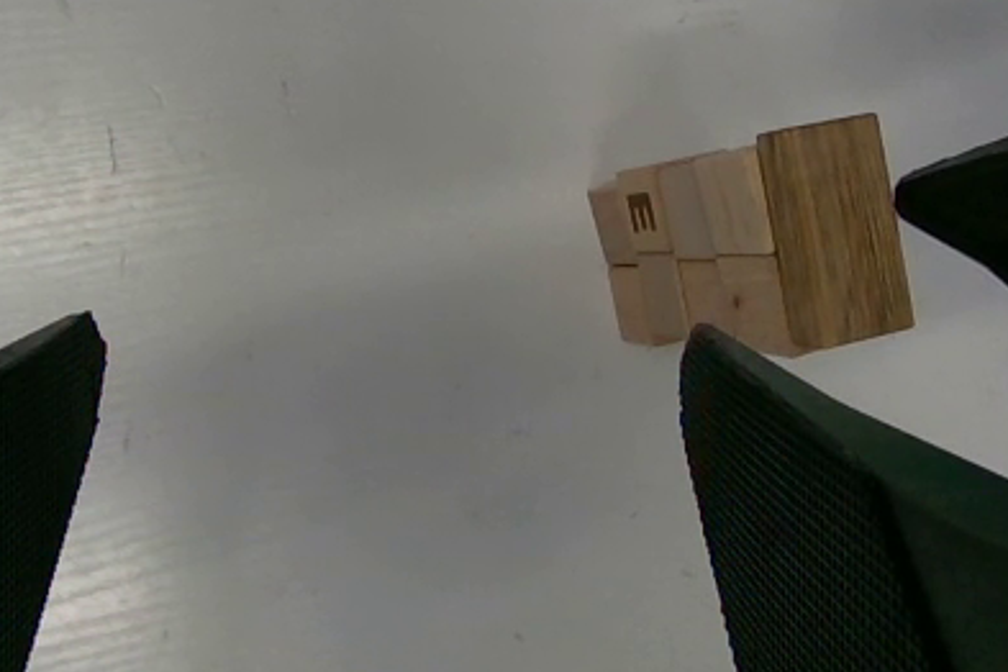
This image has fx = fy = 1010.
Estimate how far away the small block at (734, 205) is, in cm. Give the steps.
Actual span ≈ 3.0 cm
Edge pixels: (724, 153), (745, 256)
Span in pixels = √((745 - 724)² + (256 - 153)²) = 105 px
Depth = focal length × actual span / span in pixels = 1010 × 3.0 / 105 = 28.9 cm
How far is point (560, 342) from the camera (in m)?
0.387
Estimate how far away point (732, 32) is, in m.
0.409
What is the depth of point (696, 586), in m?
0.395
